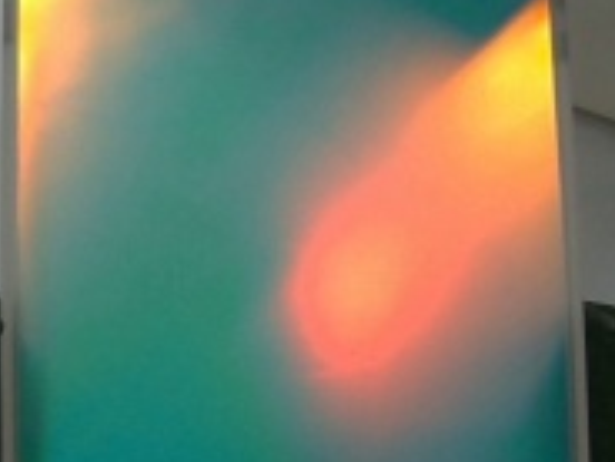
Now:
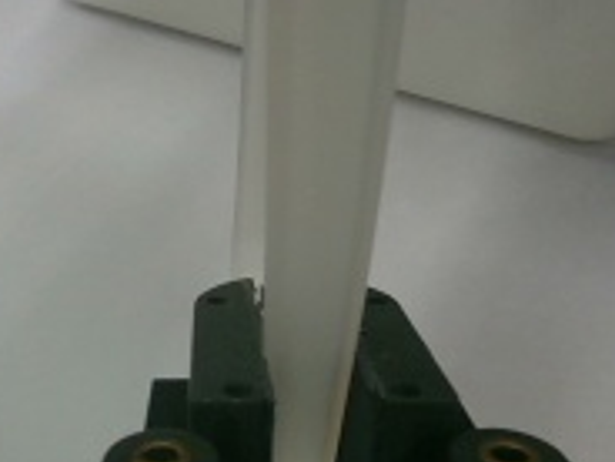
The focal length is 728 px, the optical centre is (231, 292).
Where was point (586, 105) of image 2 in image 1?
out of view
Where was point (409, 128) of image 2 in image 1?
hidden
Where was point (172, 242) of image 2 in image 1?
hidden
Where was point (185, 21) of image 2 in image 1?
out of view
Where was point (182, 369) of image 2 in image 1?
hidden
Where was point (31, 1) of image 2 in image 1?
out of view
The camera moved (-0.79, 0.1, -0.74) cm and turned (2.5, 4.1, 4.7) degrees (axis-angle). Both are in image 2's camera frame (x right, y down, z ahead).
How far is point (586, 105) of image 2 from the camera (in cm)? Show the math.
Same point in image 1: out of view, so can't triangulate
Depth by eye ≈ 25.6 cm
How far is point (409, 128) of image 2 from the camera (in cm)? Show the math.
Same point in image 1: hidden, so can't triangulate
Depth by eye ≈ 28.5 cm
